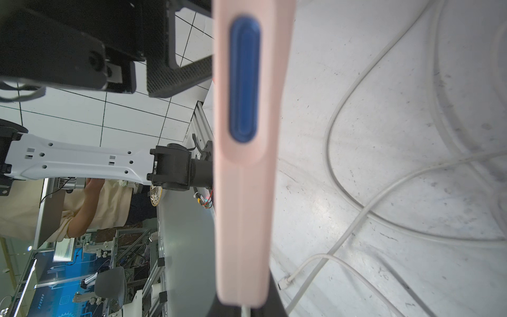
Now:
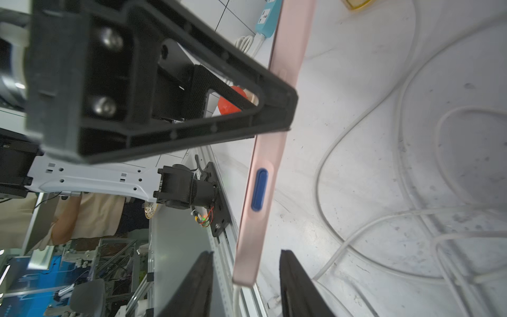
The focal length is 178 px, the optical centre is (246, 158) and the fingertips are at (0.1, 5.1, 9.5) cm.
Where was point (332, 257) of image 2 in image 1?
[350, 227]
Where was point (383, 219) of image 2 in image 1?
[415, 175]
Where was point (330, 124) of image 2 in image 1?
[341, 72]
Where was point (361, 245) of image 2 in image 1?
[385, 209]
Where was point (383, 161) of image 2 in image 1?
[413, 103]
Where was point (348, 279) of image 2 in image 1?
[370, 250]
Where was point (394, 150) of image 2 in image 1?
[428, 87]
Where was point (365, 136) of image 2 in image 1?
[387, 78]
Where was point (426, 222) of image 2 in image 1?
[479, 169]
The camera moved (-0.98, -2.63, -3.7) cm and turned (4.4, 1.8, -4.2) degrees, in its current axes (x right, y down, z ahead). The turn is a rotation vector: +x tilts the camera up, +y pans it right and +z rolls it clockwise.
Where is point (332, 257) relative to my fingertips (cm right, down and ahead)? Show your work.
In image 1: (350, 227)
Lens distortion: small
With the camera's turn undone = (350, 227) rotated by (-4.4, -1.8, 4.2) degrees = (340, 249)
Disparity in x = 340 - 332 = 8 px, too small to triangulate
Depth by eye ≈ 22.0 cm
Right of the camera ≈ 10.8 cm
Down from the camera ≈ 11.5 cm
From the fingertips = (right, down, depth) - fingertips = (10.8, 11.5, 22.0) - (0.1, 5.1, 9.5) = (10.7, 6.4, 12.5) cm
Is that point where the fingertips would close? no
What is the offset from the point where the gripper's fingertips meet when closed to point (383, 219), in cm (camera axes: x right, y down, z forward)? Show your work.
In image 1: (415, 175)
Lens distortion: small
With the camera's turn undone = (415, 175) rotated by (-4.4, -1.8, 4.2) degrees = (405, 200)
Disparity in x = 405 - 383 = 22 px
Pixels from centre = 405 - 246 = 159 px
Depth = (focal length * move right - pixels from centre * move ahead) / disparity = (178 * (-0.98) - 159 * (-3.7)) / 22 = (-174.44 - (-588.3)) / 22 = 413.86 / 22 = 18.8 cm
Right of the camera ≈ 14.6 cm
Down from the camera ≈ 6.1 cm
From the fingertips = (right, down, depth) - fingertips = (14.6, 6.1, 18.8) - (0.1, 5.1, 9.5) = (14.5, 1.0, 9.3) cm
Is that point where the fingertips would close? no
